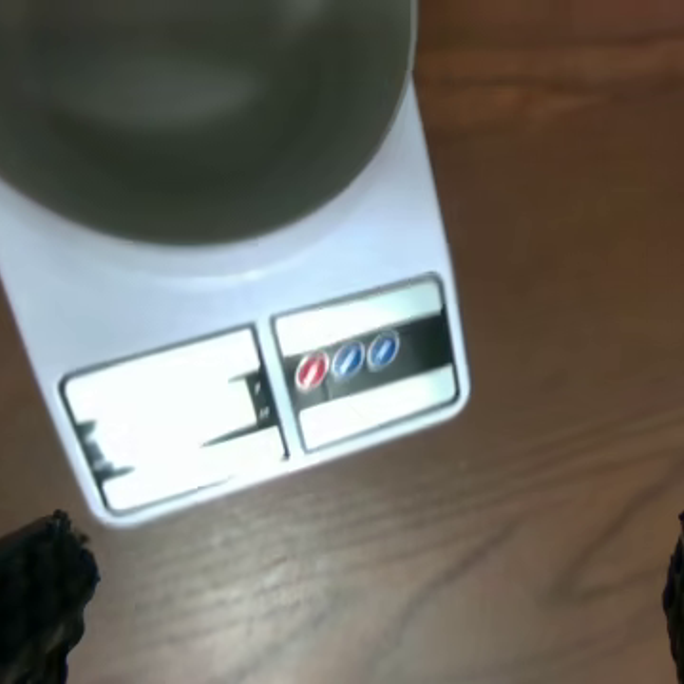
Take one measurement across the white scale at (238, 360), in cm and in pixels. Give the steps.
Actual size ≈ 15.0 cm
Edge pixels: (23, 336), (444, 246)
Size in the image = √((444 − 23)² + (336 − 246)²) = 431 px
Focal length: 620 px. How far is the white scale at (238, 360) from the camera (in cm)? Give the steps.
Distance = focal length × actual size ÷ size in the image = 620 × 15.0 ÷ 431 = 21.6 cm
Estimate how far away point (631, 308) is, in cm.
29.6
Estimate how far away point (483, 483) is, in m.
0.283
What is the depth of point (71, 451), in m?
0.211
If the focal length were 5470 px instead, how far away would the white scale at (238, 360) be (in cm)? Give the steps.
Distance = focal length × actual size ÷ size in the image = 5470 × 15.0 ÷ 431 = 190.4 cm
